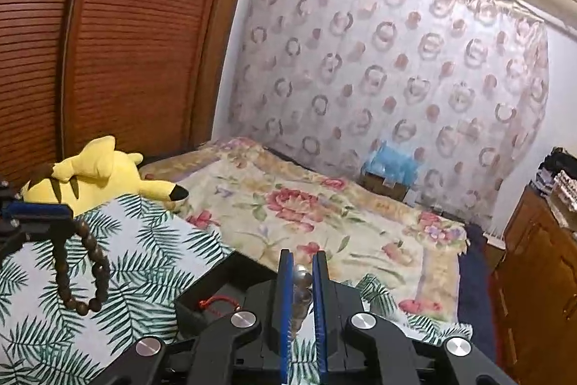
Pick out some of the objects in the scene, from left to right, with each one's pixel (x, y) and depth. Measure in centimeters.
1. yellow plush toy: [100, 173], 71.1 cm
2. black box: [231, 278], 42.6 cm
3. floral bed: [261, 204], 122.6 cm
4. blue plastic bag: [386, 162], 206.8 cm

